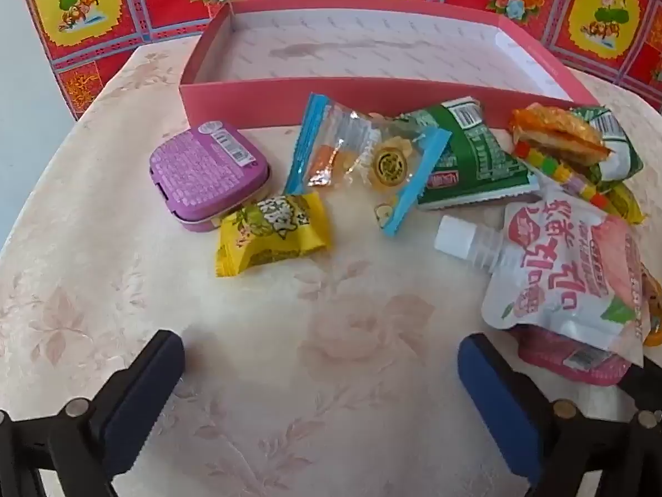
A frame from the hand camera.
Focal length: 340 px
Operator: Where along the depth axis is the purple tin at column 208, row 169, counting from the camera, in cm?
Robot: Around 13.9 centimeters
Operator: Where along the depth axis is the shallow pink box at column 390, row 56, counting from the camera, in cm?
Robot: Around 23.5 centimeters
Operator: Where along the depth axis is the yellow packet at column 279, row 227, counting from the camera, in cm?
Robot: Around 12.1 centimeters
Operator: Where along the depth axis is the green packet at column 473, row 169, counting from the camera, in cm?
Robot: Around 13.0 centimeters
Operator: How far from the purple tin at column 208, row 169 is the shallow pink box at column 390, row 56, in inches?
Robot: Around 7.1 inches
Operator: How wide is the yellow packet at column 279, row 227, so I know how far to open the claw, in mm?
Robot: Around 23 millimeters
